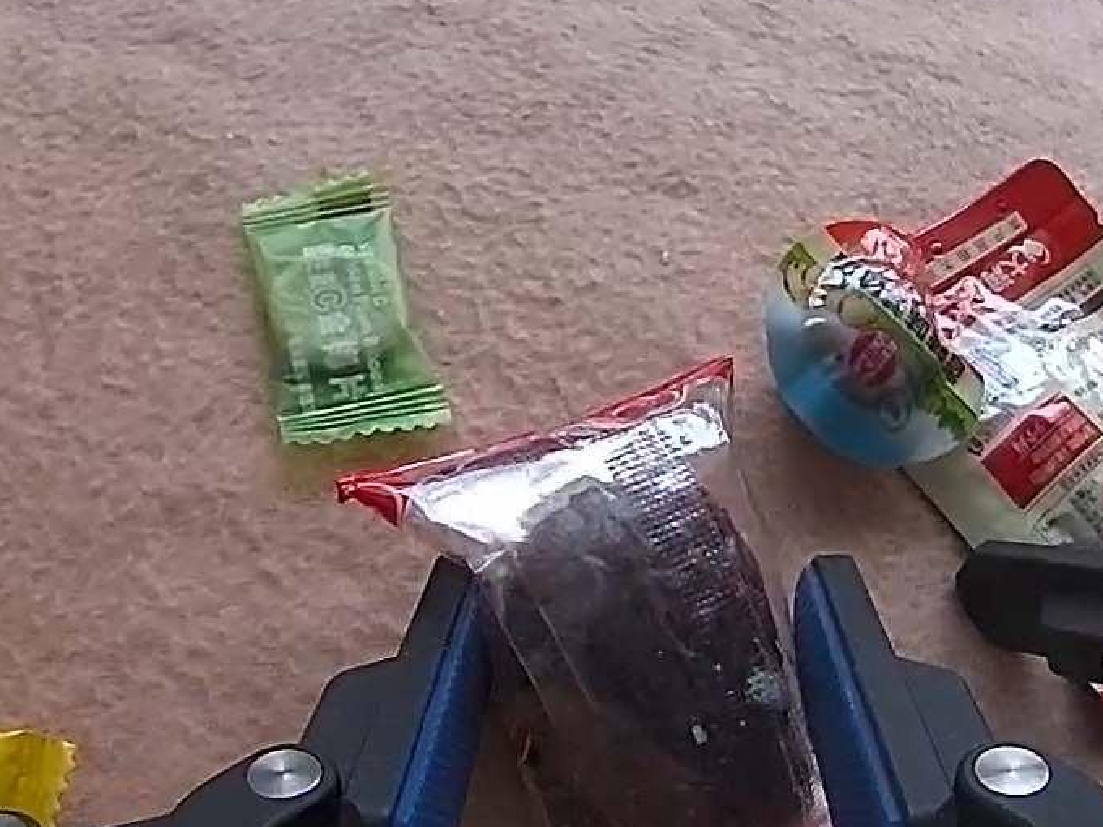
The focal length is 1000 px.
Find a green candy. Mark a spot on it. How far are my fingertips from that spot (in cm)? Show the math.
Where the fingertips would meet: at (638, 585), depth: about 13.1 cm
Green candy: at (347, 351), depth: about 14.1 cm
Ahead = object depth - fingertip depth = 14.1 - 13.1 = 1.0 cm
Right of the fingertips: about -4.2 cm
Down from the fingertips: about -3.1 cm
Distance = sqrt(ahead^2 + right^2 + down^2) = sqrt(1.0^2 + (-4.2)^2 + (-3.1)^2) = 5.3 cm
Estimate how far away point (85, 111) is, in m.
0.156
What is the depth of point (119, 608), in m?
0.114
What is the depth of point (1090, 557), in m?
0.132
